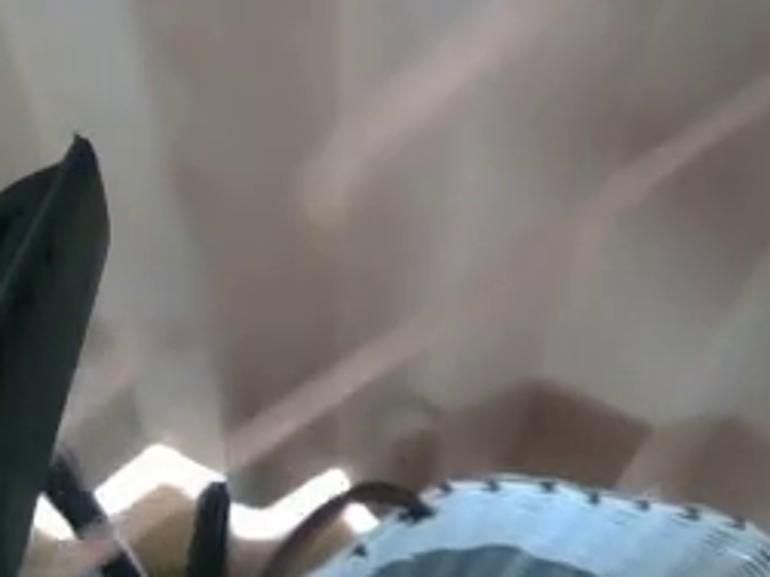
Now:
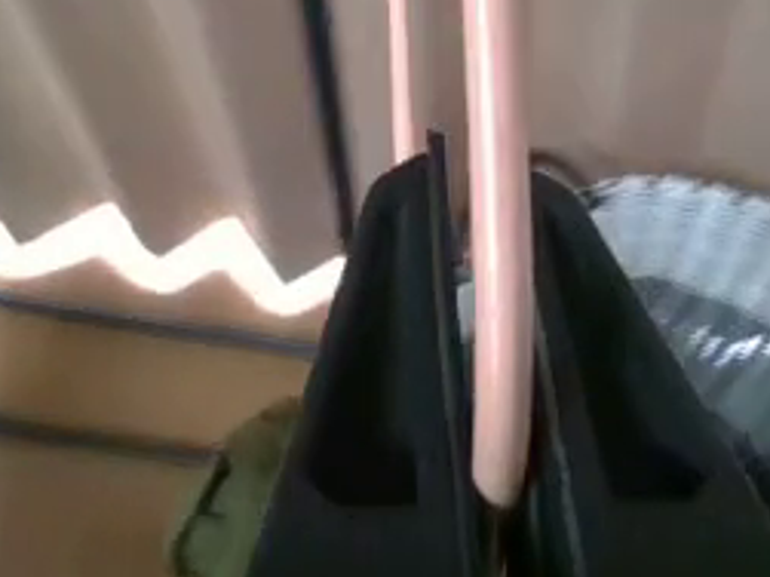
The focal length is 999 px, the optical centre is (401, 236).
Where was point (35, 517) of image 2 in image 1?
out of view
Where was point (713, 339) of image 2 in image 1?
out of view
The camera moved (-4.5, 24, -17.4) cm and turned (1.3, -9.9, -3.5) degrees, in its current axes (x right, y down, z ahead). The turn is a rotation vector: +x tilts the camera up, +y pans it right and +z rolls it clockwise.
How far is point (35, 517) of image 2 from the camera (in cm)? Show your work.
Same point in image 1: out of view, so can't triangulate
Depth ≈ 117.2 cm
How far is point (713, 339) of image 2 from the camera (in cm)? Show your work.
Same point in image 1: out of view, so can't triangulate
Depth ≈ 99.2 cm
